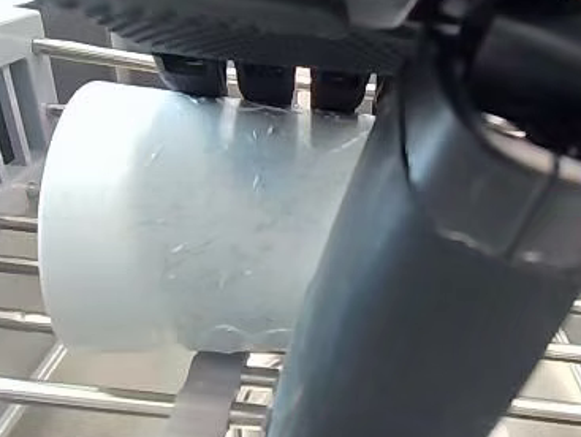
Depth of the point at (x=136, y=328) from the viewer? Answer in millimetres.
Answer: 112 mm
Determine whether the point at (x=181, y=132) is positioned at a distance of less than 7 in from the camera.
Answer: yes
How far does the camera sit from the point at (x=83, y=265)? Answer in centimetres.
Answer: 10.8 cm
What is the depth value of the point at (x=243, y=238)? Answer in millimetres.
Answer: 105 mm
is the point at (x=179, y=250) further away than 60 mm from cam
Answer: yes
